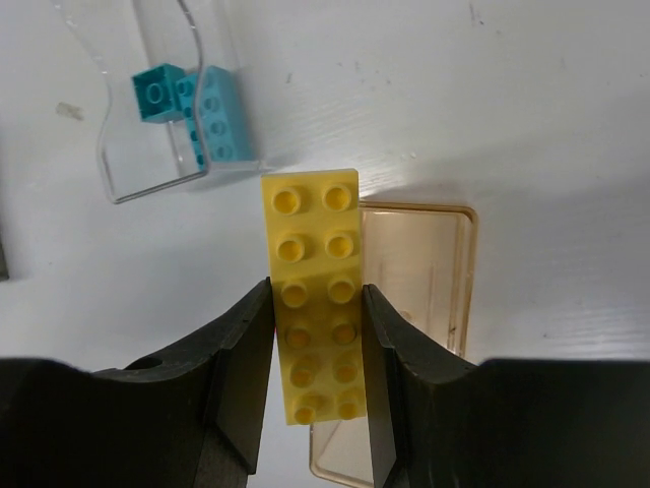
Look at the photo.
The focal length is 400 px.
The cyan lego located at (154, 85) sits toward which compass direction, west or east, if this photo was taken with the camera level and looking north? West.
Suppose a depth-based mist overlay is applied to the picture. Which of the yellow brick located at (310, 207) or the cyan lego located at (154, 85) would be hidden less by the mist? The yellow brick.
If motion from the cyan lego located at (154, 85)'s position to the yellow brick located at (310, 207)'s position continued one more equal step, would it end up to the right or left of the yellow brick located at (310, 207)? Right.
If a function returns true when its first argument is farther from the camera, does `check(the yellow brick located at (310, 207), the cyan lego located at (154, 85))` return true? No.
